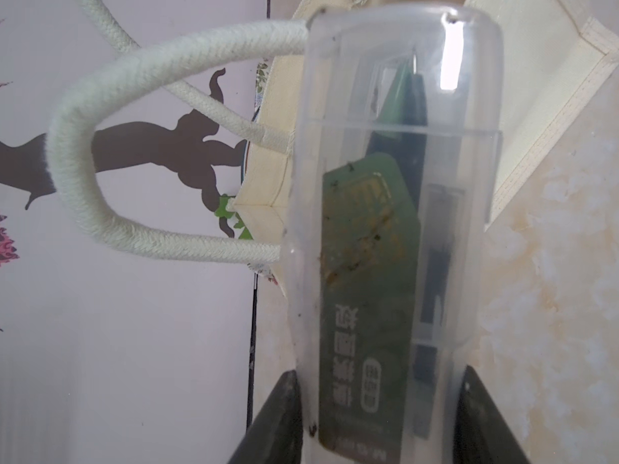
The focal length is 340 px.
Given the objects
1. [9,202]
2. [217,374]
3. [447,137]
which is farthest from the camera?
[217,374]

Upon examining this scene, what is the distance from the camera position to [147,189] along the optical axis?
50.5 centimetres

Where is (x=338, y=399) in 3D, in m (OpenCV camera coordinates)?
(0.008, 0.037, 0.085)

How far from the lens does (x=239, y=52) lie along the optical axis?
0.080 m

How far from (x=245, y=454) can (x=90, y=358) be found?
0.504 metres

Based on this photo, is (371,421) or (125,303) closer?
(371,421)

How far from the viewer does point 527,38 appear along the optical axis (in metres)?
0.159

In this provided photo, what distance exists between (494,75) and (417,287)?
0.047 metres

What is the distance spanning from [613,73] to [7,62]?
0.573 m

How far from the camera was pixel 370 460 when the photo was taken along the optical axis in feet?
0.282

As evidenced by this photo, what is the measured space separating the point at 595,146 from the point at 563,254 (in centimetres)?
7.2

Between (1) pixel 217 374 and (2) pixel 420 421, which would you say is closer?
(2) pixel 420 421

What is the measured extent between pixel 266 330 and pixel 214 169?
24.1cm

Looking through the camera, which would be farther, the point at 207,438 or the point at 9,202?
the point at 207,438

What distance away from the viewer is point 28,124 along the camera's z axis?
433 mm

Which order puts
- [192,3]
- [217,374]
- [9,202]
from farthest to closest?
[217,374], [192,3], [9,202]

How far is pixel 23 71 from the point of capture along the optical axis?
424 millimetres

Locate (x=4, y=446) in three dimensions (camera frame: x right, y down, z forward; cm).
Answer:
(-32.5, 21.7, 46.3)

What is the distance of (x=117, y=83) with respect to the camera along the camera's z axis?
68mm

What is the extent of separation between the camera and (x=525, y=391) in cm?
23.9

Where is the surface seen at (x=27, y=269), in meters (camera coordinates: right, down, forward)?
(-0.308, 0.036, 0.451)

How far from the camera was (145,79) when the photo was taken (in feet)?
0.231

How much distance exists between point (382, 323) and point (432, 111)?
45mm
